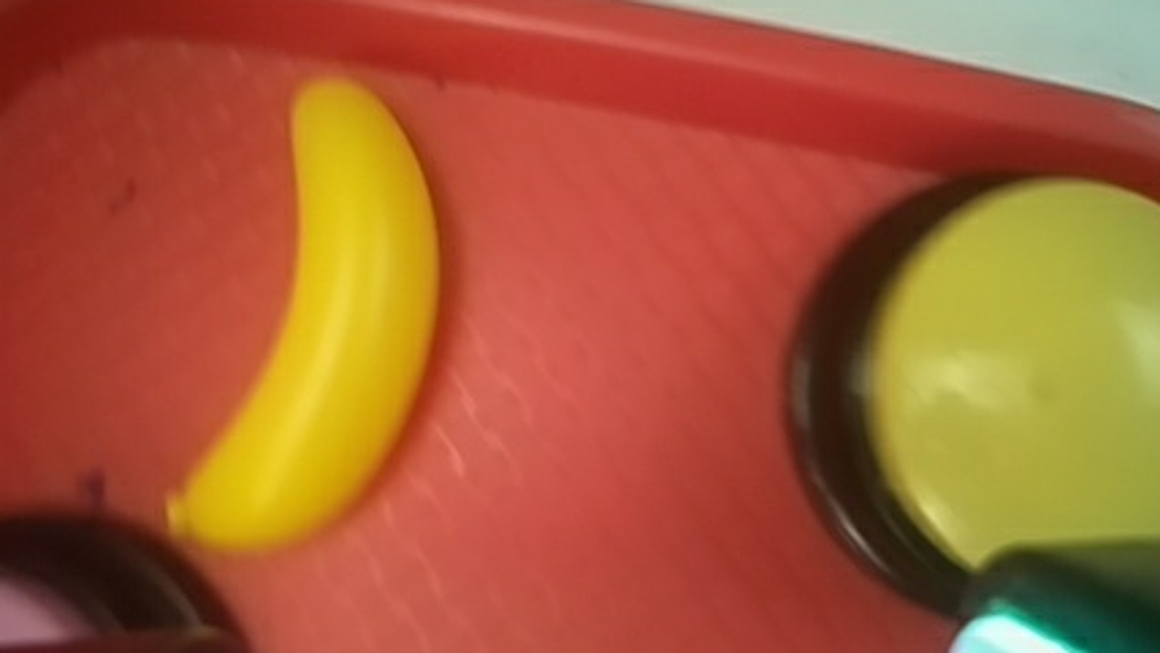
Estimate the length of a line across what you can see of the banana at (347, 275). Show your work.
True span: about 8.2 cm
Opposite edges: (261, 551), (395, 122)
Apparent span = sqrt((395 - 261)^2 + (551 - 122)^2) = 449 px
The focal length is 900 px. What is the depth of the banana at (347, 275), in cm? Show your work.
Depth = focal length * true span / apparent span = 900 * 8.2 / 449 = 16.4 cm
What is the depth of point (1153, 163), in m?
0.166
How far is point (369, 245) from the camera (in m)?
0.156
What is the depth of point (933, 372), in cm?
13.9
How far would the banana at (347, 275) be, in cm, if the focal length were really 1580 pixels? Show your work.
Depth = focal length * true span / apparent span = 1580 * 8.2 / 449 = 28.9 cm
